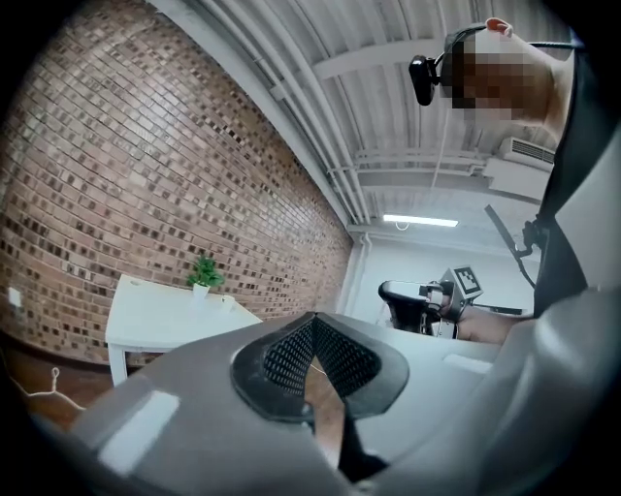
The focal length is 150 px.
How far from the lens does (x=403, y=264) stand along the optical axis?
3050 millimetres

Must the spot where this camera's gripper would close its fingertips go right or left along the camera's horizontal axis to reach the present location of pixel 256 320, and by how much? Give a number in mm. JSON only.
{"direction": "left", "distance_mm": 375}

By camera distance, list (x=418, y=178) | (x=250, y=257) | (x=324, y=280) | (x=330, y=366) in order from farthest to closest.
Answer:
(x=324, y=280), (x=418, y=178), (x=250, y=257), (x=330, y=366)

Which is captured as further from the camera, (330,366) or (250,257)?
(250,257)

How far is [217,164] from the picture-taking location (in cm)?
88.5

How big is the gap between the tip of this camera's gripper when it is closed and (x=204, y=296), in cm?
104.4

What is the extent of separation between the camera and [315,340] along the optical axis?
0.099 metres

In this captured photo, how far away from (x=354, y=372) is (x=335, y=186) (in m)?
2.686

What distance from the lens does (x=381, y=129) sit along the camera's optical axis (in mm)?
1431

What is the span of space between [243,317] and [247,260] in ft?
1.797

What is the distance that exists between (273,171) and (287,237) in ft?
2.397

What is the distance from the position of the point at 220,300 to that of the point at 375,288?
121.73 inches

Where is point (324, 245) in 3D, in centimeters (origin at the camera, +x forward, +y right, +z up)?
(248.0, 21.5, -0.9)

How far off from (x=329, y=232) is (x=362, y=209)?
83.1cm

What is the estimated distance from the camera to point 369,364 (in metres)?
0.057

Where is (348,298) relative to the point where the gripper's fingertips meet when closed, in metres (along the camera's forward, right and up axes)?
(3.096, 0.841, -1.192)

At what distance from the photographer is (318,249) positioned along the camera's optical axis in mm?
2318

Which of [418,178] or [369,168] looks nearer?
[418,178]

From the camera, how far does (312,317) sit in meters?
0.101

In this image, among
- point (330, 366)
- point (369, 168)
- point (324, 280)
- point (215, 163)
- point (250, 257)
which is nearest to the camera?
point (330, 366)

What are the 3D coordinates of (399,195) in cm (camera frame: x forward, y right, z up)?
(246.6, 165.7, 95.0)

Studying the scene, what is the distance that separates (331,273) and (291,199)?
5.894ft

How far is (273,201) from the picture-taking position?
4.617 feet

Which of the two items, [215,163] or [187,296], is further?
[215,163]

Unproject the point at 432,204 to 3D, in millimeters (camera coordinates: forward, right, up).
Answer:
(2309, 2319, 777)

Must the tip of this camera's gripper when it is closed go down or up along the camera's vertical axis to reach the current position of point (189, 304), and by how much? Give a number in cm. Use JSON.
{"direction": "down", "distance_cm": 29.4}

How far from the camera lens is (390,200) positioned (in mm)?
2701
